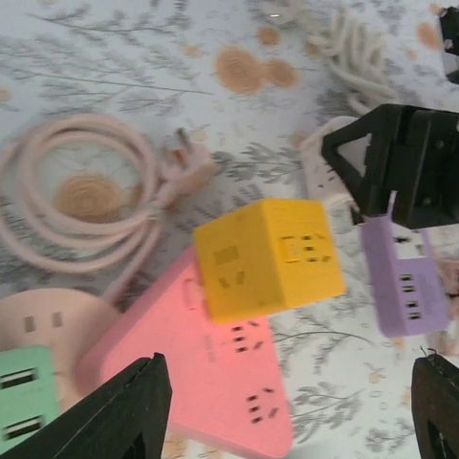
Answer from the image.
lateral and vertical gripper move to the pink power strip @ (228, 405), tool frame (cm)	left 3.4, down 12.0
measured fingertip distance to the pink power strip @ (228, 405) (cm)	15.9
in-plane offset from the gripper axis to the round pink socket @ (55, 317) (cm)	left 12.0, down 6.0
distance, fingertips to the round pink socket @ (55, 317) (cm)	16.6
